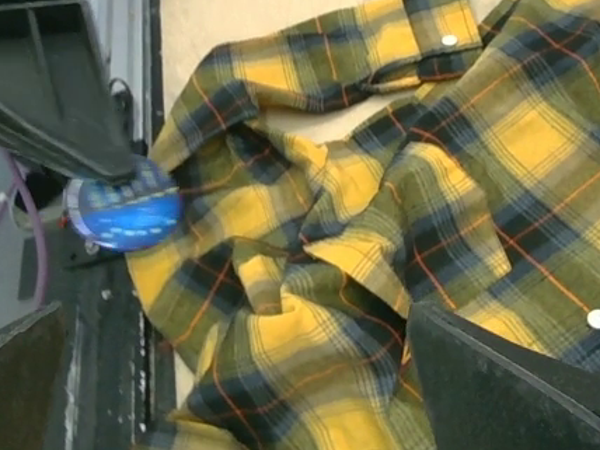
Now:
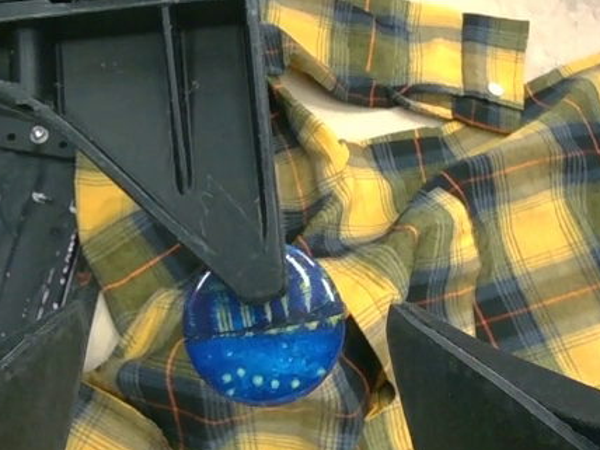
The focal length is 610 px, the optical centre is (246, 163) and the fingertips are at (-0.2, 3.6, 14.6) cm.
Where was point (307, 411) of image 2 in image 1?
[338, 368]
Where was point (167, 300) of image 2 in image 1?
[217, 329]
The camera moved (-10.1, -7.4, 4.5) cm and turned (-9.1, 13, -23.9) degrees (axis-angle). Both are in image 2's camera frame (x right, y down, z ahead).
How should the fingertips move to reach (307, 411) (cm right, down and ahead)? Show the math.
Same point in image 1: (338, 368)
Lens distortion: small
With the camera's turn undone = (338, 368) rotated by (9.1, -13, 23.9) degrees = (133, 259)
Shift in x = 133 - 307 = -174 px
Pixels from centre = 133 - 246 = -113 px
Depth = (focal length * move right - pixels from centre * move ahead) / shift = (610 * (-10.1) - (-113) * 4.5) / (-174) = (-6161 - (-508.5)) / (-174) = -5652.5 / (-174) = 32.5 cm
Right of the camera = (x - centre x) * depth / focal length = (307 - 246) * 32.5 / 610 = 3.2 cm
Down from the camera = (y - centre y) * depth / focal length = (411 - 163) * 32.5 / 610 = 13.2 cm
From the fingertips = (right, down, depth) - fingertips = (3.2, 13.2, 32.5) - (-0.2, 3.6, 14.6) = (3.4, 9.6, 17.9) cm
Would the fingertips close on that exact spot? no
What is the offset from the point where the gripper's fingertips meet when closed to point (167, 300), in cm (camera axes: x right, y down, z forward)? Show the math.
Same point in image 1: (217, 329)
Lens distortion: small
With the camera's turn undone = (217, 329) rotated by (9.1, -13, 23.9) degrees = (34, 181)
Shift in x = 34 - 167 = -133 px
Pixels from centre = 34 - 246 = -212 px
Depth = (focal length * move right - pixels from centre * move ahead) / shift = (610 * (-10.1) - (-212) * 4.5) / (-133) = (-6161 - (-954)) / (-133) = -5207 / (-133) = 39.2 cm
Right of the camera = (x - centre x) * depth / focal length = (167 - 246) * 39.2 / 610 = -5.1 cm
Down from the camera = (y - centre y) * depth / focal length = (300 - 163) * 39.2 / 610 = 8.8 cm
From the fingertips = (right, down, depth) - fingertips = (-5.1, 8.8, 39.2) - (-0.2, 3.6, 14.6) = (-4.9, 5.2, 24.6) cm
Would the fingertips close on that exact spot? no
